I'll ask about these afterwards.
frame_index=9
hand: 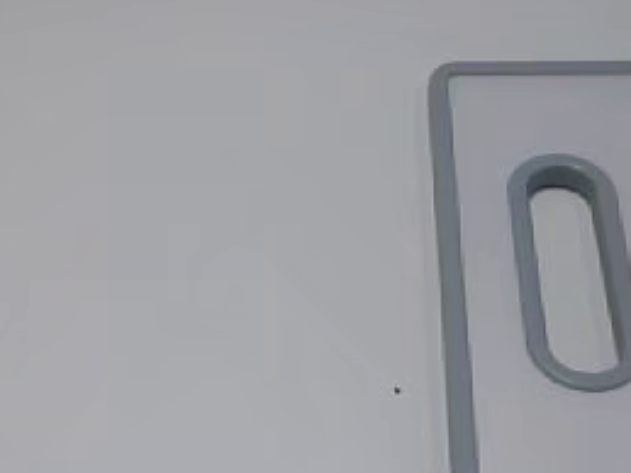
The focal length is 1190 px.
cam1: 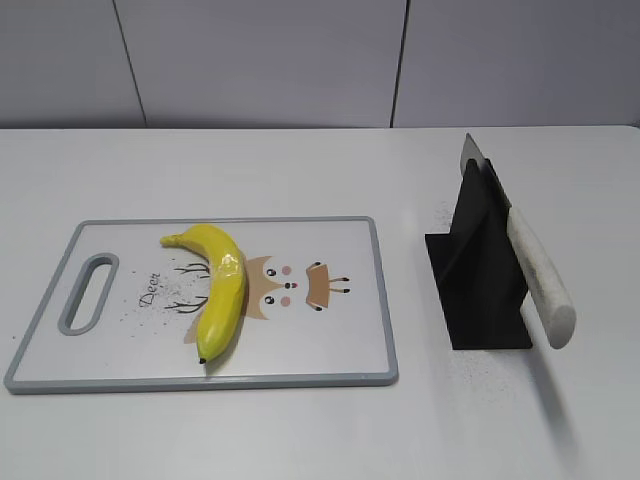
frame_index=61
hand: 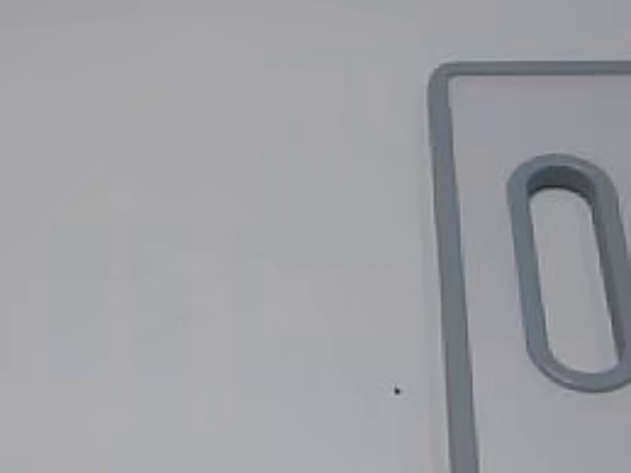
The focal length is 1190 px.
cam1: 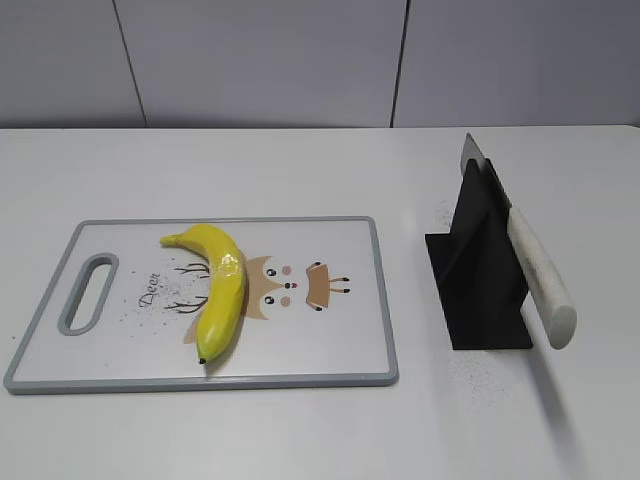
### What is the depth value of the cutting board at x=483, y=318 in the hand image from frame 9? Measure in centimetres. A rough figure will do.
Roughly 42 centimetres.

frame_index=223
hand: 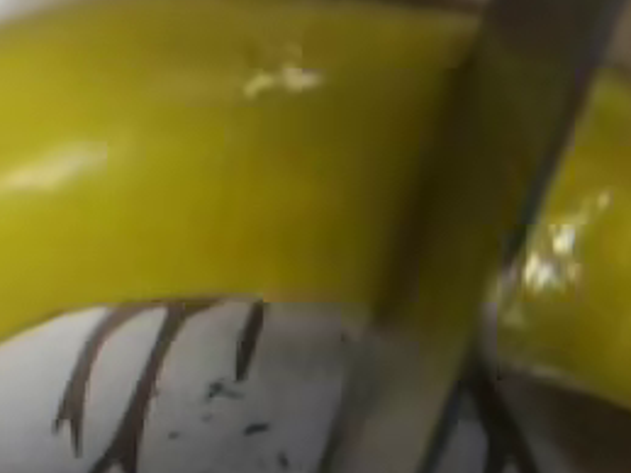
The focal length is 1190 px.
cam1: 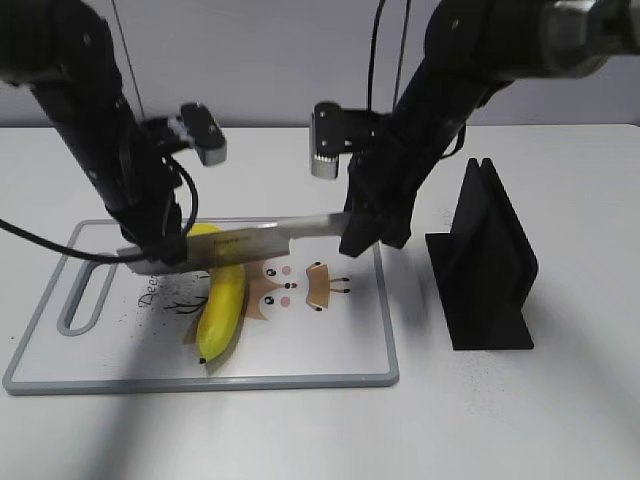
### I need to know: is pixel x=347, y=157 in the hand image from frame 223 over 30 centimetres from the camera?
Nope

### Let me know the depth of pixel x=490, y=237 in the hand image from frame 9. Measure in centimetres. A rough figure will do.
45 centimetres.

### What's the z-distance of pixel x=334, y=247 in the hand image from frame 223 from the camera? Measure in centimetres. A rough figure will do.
13 centimetres.

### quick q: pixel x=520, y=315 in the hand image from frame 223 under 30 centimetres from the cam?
Yep

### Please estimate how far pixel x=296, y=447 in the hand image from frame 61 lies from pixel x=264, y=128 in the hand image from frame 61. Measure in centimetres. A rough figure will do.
Estimated: 16 centimetres.

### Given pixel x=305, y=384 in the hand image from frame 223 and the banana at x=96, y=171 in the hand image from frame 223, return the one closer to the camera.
It's the banana at x=96, y=171 in the hand image from frame 223.

